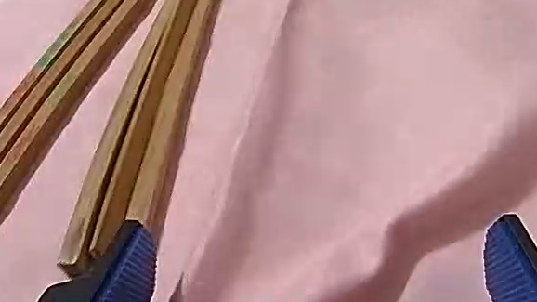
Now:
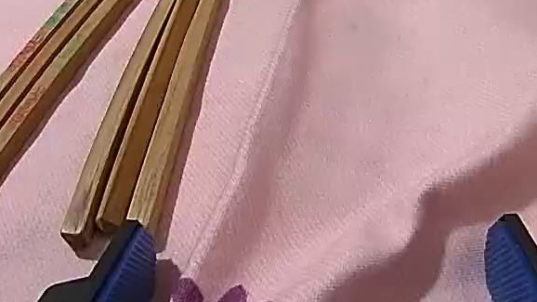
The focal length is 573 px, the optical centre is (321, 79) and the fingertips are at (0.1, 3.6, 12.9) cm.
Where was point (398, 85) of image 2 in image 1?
[372, 117]
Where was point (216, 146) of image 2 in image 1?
[199, 181]
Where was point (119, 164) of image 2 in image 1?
[110, 198]
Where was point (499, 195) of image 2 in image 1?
[469, 219]
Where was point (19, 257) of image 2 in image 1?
[19, 285]
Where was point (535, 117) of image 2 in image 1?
[504, 144]
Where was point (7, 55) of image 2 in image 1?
[1, 96]
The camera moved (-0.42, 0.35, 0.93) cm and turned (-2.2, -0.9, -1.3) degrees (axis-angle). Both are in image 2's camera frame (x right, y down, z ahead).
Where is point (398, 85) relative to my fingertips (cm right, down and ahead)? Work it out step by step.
Same point in image 1: (372, 117)
Lens distortion: small
Without the rotation = (372, 117) rotated by (2.2, 0.9, 1.3) degrees = (380, 96)
Shift in x = 380 - 398 = -18 px
Pixels from centre = 380 - 321 = 59 px
Depth = (focal length * move right - pixels from centre * move ahead) / shift = (573 * (-0.42) - 59 * 0.93) / (-18) = (-240.66 - 54.87) / (-18) = -295.53 / (-18) = 16.4 cm
Right of the camera = (x - centre x) * depth / focal length = (398 - 321) * 16.4 / 573 = 2.2 cm
Down from the camera = (y - centre y) * depth / focal length = (85 - 79) * 16.4 / 573 = 0.2 cm
From the fingertips = (right, down, depth) - fingertips = (2.2, 0.2, 16.4) - (0.1, 3.6, 12.9) = (2.1, -3.4, 3.5) cm
Would the fingertips close on that exact spot? no
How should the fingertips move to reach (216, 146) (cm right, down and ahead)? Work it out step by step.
Same point in image 1: (199, 181)
Lens distortion: small
Without the rotation = (199, 181) rotated by (2.2, 0.9, 1.3) degrees = (207, 155)
Shift in x = 207 - 216 = -9 px, too small to triangulate
Depth: about 14.3 cm
Right of the camera = (x - centre x) * depth / focal length = (216 - 321) * 14.3 / 573 = -2.6 cm
Down from the camera = (y - centre y) * depth / focal length = (146 - 79) * 14.3 / 573 = 1.7 cm
From the fingertips = (right, down, depth) - fingertips = (-2.6, 1.7, 14.3) - (0.1, 3.6, 12.9) = (-2.7, -1.9, 1.4) cm
Would the fingertips close on that exact spot? no
